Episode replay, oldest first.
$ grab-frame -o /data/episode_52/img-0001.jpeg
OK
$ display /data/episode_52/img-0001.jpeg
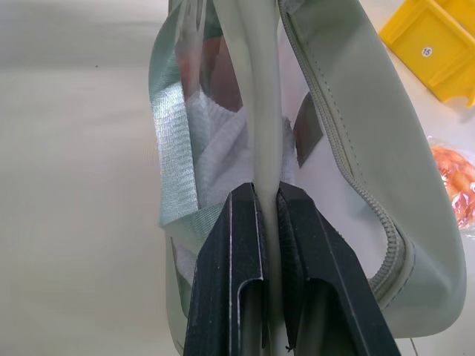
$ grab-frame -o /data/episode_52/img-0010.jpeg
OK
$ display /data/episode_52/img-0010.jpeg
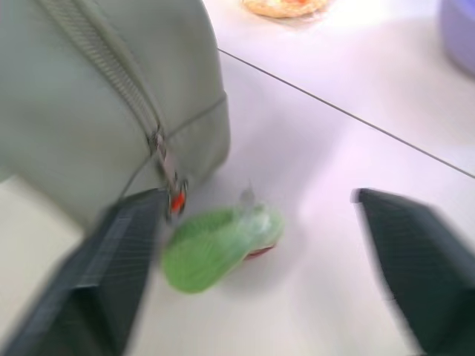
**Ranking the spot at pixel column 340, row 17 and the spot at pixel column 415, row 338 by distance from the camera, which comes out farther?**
The spot at pixel column 340, row 17.

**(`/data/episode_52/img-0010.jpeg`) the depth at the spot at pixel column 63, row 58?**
Roughly 9.4 cm.

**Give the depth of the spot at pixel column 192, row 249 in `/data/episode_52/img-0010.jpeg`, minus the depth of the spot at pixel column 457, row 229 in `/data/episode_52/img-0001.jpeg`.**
5.6 cm.

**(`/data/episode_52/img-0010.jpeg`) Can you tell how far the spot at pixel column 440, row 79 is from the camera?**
Roughly 23.7 cm.

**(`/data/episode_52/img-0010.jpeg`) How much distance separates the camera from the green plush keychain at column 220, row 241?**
Roughly 14.7 cm.

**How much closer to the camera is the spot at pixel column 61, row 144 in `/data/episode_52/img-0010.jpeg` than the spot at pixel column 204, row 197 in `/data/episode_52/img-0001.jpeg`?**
3.0 cm.

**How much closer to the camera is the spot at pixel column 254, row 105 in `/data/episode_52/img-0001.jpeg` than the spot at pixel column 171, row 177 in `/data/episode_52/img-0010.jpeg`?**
6.2 cm.

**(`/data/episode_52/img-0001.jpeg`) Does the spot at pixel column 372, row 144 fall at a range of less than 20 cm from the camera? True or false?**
True.

